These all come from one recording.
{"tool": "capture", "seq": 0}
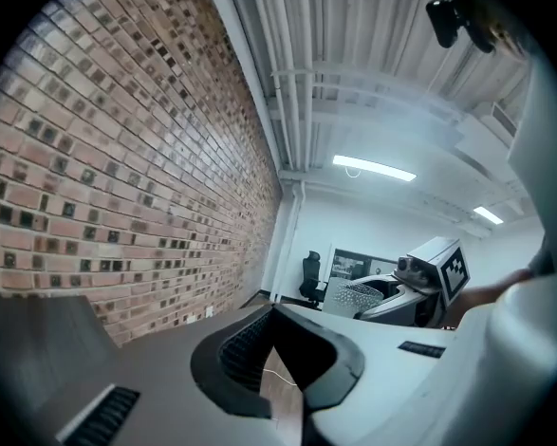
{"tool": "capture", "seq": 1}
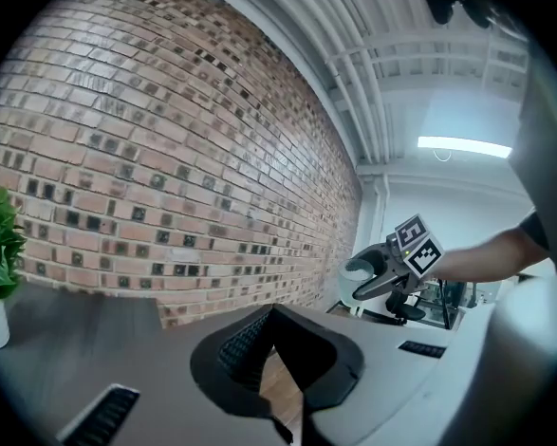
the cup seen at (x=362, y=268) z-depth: 28cm
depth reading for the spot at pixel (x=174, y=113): 37cm
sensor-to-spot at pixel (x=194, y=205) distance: 49cm
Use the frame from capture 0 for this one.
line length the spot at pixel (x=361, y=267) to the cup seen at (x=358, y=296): 333cm
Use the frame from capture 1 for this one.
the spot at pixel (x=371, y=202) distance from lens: 252cm
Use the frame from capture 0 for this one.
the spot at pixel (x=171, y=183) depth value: 60cm
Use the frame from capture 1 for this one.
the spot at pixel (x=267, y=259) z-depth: 82cm
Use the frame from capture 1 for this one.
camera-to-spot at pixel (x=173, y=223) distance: 44cm
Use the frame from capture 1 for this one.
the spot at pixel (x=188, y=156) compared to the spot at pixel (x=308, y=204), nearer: The spot at pixel (x=188, y=156)
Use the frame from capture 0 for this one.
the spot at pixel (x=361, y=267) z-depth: 284cm
